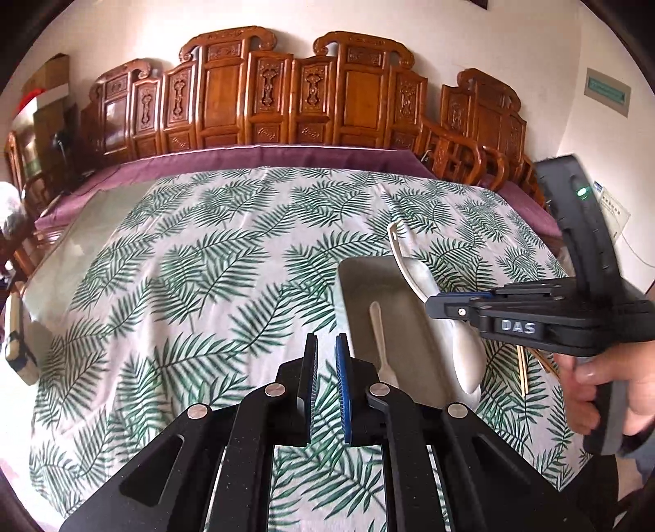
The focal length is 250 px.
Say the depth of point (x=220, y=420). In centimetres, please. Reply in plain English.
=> Along the camera's viewing axis, point (x=220, y=420) is 6.8 cm out.
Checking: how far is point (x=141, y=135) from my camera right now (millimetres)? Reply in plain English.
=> The camera sees point (x=141, y=135) at a depth of 935 mm.
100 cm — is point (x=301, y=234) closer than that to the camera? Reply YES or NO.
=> YES
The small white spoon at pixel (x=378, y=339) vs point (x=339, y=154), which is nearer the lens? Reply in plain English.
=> Between point (x=339, y=154) and the small white spoon at pixel (x=378, y=339), the nearer to the camera turns out to be the small white spoon at pixel (x=378, y=339).
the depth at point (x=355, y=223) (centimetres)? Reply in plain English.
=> Point (x=355, y=223) has a depth from the camera of 45.4 cm.
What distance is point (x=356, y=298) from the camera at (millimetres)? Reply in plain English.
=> Along the camera's viewing axis, point (x=356, y=298) is 326 mm out.
